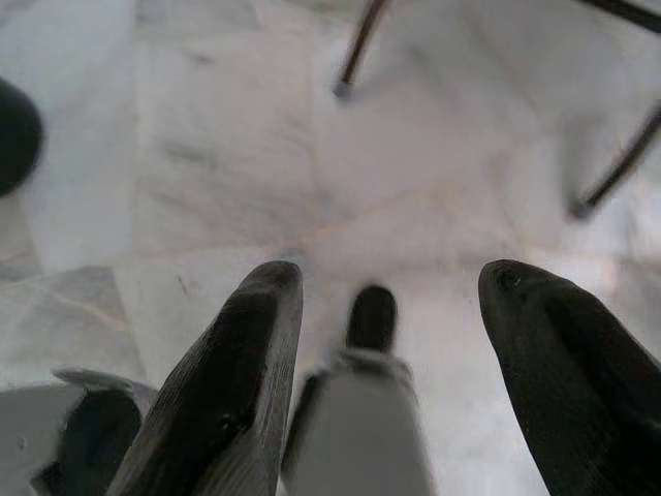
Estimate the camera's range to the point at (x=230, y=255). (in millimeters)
698 mm
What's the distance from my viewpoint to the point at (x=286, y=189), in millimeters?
706 mm
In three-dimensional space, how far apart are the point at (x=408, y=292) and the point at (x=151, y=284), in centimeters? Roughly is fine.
43 cm
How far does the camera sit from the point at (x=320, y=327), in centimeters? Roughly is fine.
67 cm
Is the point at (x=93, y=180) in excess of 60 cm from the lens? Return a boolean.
true
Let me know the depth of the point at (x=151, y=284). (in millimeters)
710 mm
